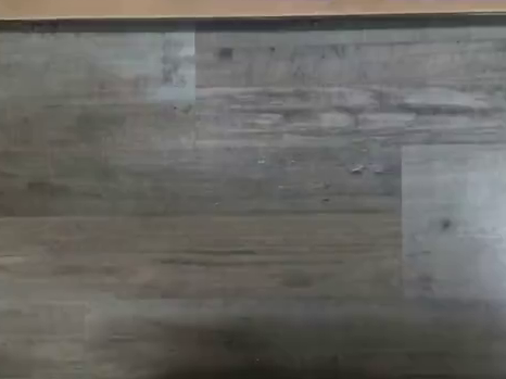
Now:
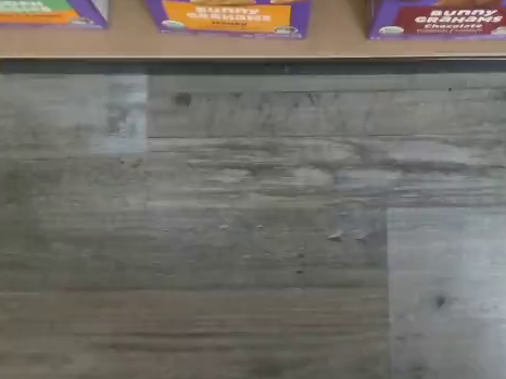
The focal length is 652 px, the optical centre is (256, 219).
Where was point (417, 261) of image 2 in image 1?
[426, 190]
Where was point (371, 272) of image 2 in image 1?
[387, 200]
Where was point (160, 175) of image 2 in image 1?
[207, 118]
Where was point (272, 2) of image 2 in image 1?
out of view
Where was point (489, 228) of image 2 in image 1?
[489, 162]
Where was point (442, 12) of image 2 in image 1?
out of view
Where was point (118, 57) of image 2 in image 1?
[173, 16]
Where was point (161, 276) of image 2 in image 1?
[208, 204]
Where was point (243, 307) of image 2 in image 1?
[278, 230]
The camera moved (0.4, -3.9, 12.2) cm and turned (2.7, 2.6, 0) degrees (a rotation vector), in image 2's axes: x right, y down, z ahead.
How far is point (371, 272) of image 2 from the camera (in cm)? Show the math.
In image 1: (387, 200)
Lens distortion: small
With the camera's turn undone = (387, 200) rotated by (-2.7, -2.6, 0) degrees = (356, 231)
Disparity in y = 231 - 272 = -41 px
Pixels from centre = 231 - 219 = 12 px
Depth = (focal length · move down - pixels from centre · move ahead) / disparity = (652 · (-3.9) - 12 · 12.2) / (-41) = (-2542.8 - 146.4) / (-41) = -2689.2 / (-41) = 65.6 cm
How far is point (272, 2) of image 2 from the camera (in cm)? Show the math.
In image 1: out of view, so can't triangulate
Estimated depth ≈ 52.5 cm
